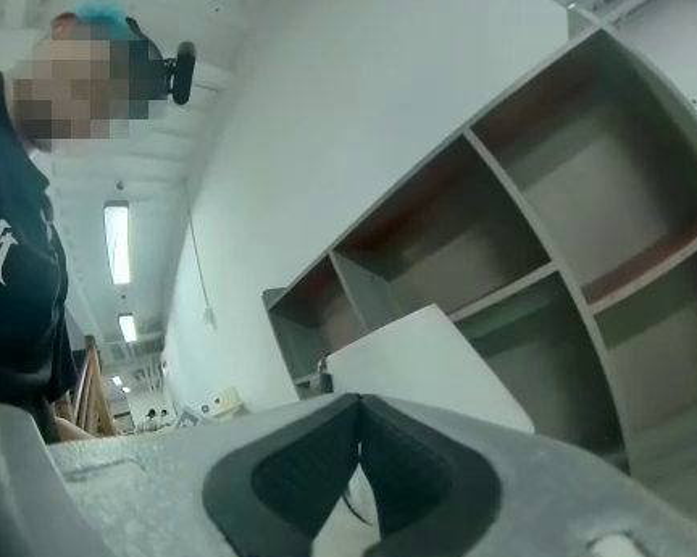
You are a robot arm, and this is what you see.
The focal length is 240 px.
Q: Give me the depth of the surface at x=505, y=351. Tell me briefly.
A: Somewhere near 38.2 centimeters.
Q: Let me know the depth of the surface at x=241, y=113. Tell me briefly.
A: Looks like 104.5 centimeters.
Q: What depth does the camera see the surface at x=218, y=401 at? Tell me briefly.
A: Somewhere near 126.4 centimeters.
